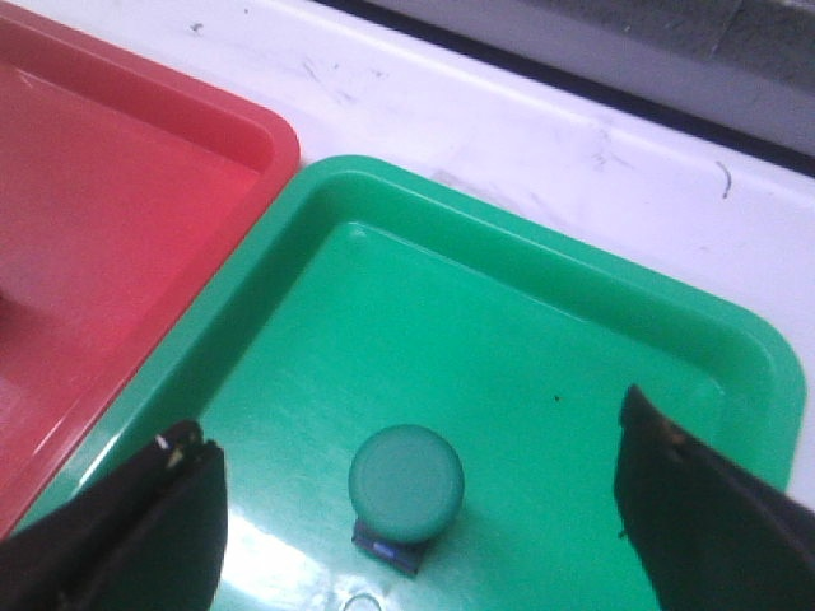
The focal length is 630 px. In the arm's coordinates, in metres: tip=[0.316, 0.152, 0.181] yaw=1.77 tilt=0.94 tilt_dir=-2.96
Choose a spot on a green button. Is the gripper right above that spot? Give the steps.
Green button: pixel (405, 477)
Going straight down, the gripper lands at: (415, 595)
Error right in the image ≈ -0.003 m
Error up in the image ≈ 0.024 m
Image right, in the arm's axes = (cos(yaw), sin(yaw)) = (cos(1.77), sin(1.77)) = (-0.198, 0.980)
Image up, in the arm's axes = (-sin(yaw), cos(yaw)) = (-0.980, -0.198)
Move = error right × image right + error up × image up = -0.003 × (-0.198, 0.980) + 0.024 × (-0.980, -0.198) = (-0.023, -0.008) m
Goal = tip + move = (0.316, 0.152) + (-0.023, -0.008) = (0.293, 0.144) m
Length of the move = √((-0.023)² + (-0.008)²) = 0.024 m
Lined up (within 0.02 m)? 0.024 ≥ 0.02, so no
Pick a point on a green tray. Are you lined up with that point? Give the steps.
Green tray: pixel (386, 299)
Going straight down, the gripper lands at: (415, 595)
Error right in the image ≈ -0.012 m
Error up in the image ≈ 0.136 m
Image right, in the arm's axes = (cos(yaw), sin(yaw)) = (cos(1.77), sin(1.77)) = (-0.198, 0.980)
Image up, in the arm's axes = (-sin(yaw), cos(yaw)) = (-0.980, -0.198)
Move = error right × image right + error up × image up = -0.012 × (-0.198, 0.980) + 0.136 × (-0.980, -0.198) = (-0.131, -0.039) m
Goal = tip + move = (0.316, 0.152) + (-0.131, -0.039) = (0.185, 0.113) m
Length of the move = √((-0.131)² + (-0.039)²) = 0.137 m
Lined up (within 0.02 m)? 0.137 ≥ 0.02, so no
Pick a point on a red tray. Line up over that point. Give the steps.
Red tray: pixel (140, 171)
Going straight down, the gripper lands at: (415, 595)
Error right in the image ≈ -0.152 m
Error up in the image ≈ 0.219 m
Image right, in the arm's axes = (cos(yaw), sin(yaw)) = (cos(1.77), sin(1.77)) = (-0.198, 0.980)
Image up, in the arm's axes = (-sin(yaw), cos(yaw)) = (-0.980, -0.198)
Move = error right × image right + error up × image up = -0.152 × (-0.198, 0.980) + 0.219 × (-0.980, -0.198) = (-0.185, -0.192) m
Goal = tip + move = (0.316, 0.152) + (-0.185, -0.192) = (0.131, -0.040) m
Length of the move = √((-0.185)² + (-0.192)²) = 0.267 m
Lined up to begin with (within 0.02 m)? 0.267 ≥ 0.02, so no
